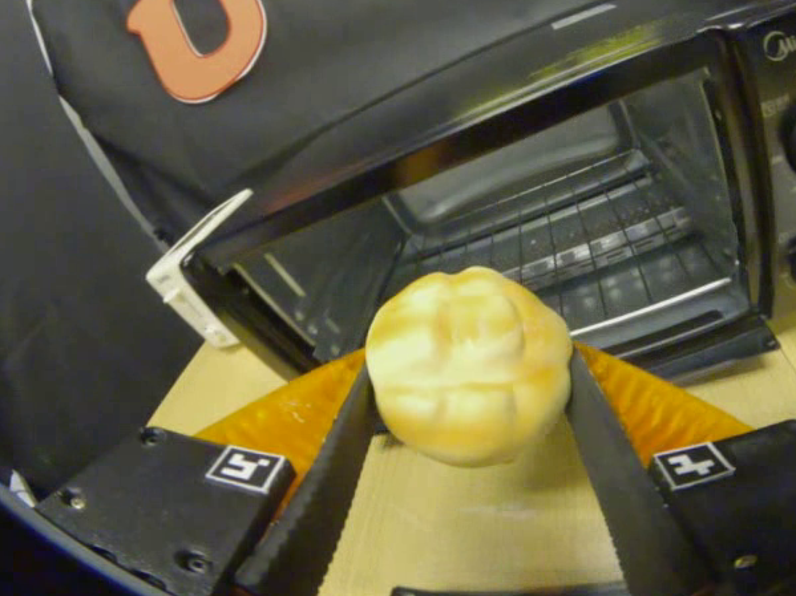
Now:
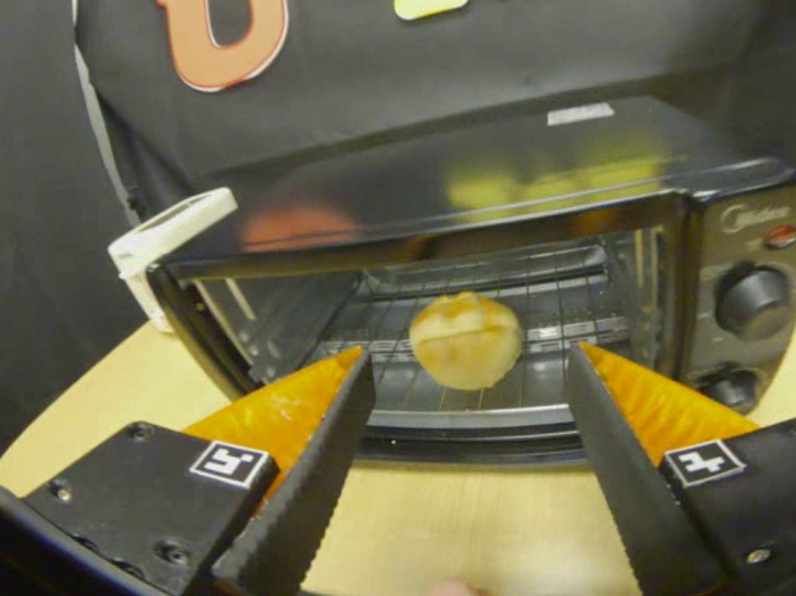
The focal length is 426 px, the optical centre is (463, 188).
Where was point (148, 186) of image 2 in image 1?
[169, 212]
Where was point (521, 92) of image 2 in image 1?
[515, 24]
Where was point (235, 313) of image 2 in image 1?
[284, 292]
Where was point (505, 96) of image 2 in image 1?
[500, 31]
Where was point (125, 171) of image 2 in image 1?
[144, 204]
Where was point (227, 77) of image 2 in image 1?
[220, 82]
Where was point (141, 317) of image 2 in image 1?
[197, 339]
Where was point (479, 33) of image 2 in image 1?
out of view
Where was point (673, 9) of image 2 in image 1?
out of view
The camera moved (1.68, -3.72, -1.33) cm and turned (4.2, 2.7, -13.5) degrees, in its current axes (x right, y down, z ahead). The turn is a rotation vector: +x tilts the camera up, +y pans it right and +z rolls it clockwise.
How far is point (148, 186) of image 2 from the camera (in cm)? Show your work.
Match in image 1: (169, 212)
Lens distortion: too large to triangulate
Estimated depth: about 65.0 cm
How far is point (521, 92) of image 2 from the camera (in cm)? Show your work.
Match in image 1: (515, 24)
Lens distortion: too large to triangulate
Estimated depth: about 57.8 cm
